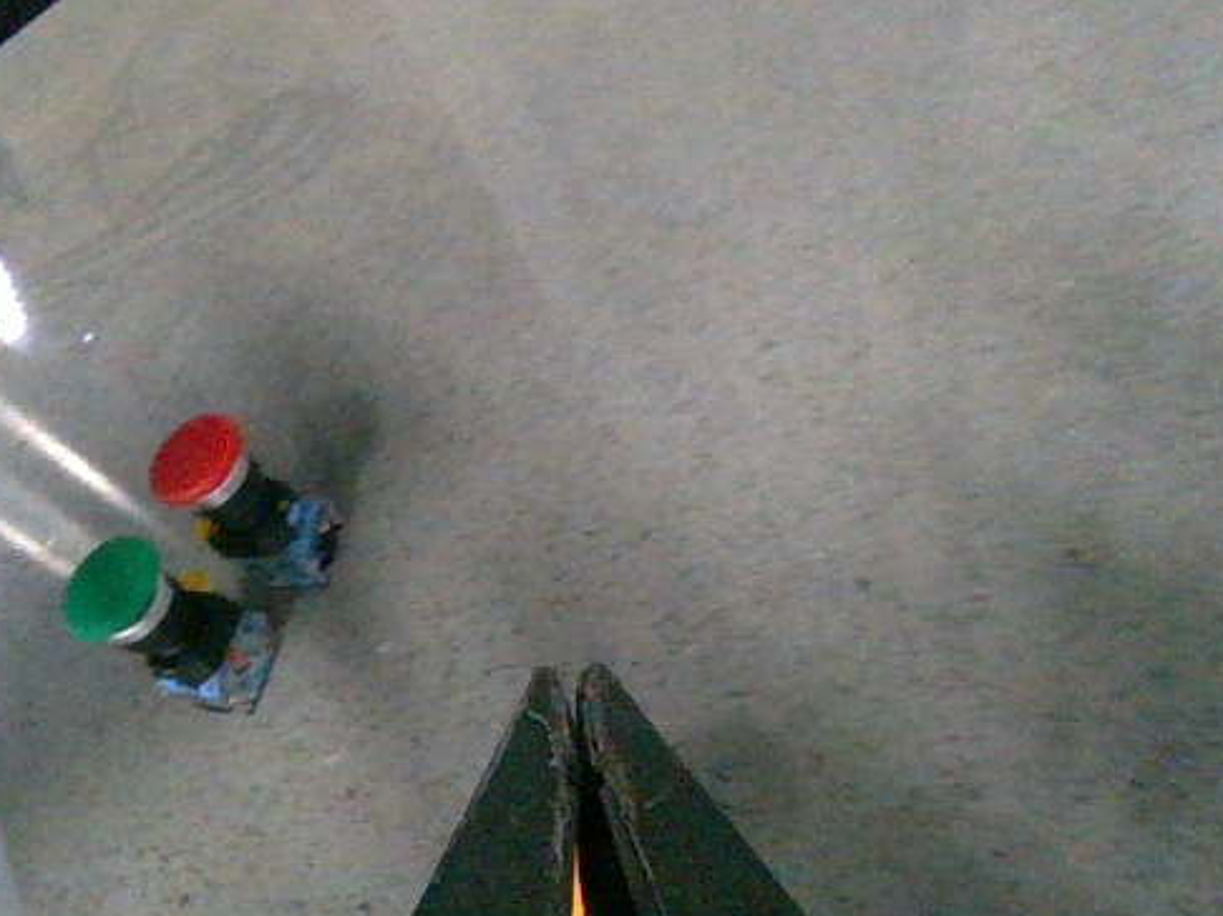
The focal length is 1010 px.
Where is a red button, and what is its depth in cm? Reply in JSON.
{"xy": [197, 459], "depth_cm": 36.0}
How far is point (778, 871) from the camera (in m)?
0.27
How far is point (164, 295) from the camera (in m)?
0.56
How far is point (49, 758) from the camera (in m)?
0.40
